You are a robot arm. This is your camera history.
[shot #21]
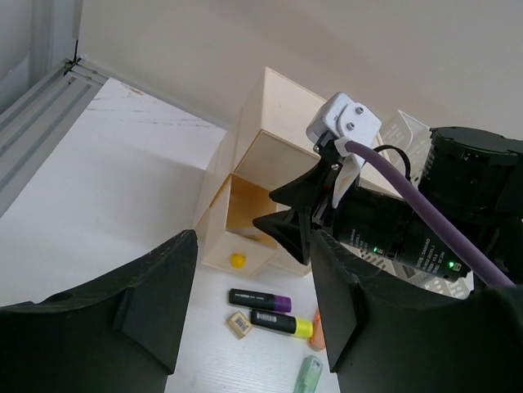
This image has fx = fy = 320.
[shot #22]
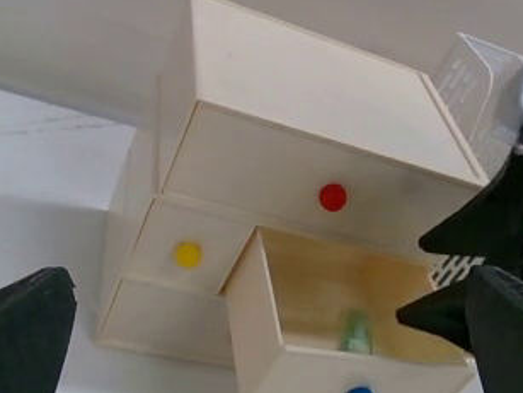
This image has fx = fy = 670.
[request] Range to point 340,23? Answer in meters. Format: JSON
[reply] {"answer_m": 0.767}
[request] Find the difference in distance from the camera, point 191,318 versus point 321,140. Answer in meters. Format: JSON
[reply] {"answer_m": 0.094}
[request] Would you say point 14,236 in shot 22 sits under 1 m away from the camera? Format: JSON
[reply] {"answer": true}
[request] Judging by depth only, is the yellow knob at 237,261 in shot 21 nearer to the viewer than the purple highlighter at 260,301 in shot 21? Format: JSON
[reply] {"answer": true}
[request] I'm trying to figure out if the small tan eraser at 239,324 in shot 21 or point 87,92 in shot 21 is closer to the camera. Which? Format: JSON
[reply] {"answer": "small tan eraser at 239,324 in shot 21"}
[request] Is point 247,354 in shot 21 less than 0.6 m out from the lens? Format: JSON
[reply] {"answer": true}
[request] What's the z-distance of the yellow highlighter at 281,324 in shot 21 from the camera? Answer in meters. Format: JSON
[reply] {"answer_m": 0.489}
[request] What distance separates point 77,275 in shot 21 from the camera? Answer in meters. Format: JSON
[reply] {"answer_m": 0.400}
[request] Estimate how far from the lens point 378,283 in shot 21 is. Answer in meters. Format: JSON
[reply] {"answer_m": 0.082}
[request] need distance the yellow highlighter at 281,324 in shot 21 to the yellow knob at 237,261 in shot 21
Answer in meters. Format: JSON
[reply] {"answer_m": 0.165}
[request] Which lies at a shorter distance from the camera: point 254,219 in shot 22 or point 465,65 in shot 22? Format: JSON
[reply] {"answer": "point 254,219 in shot 22"}
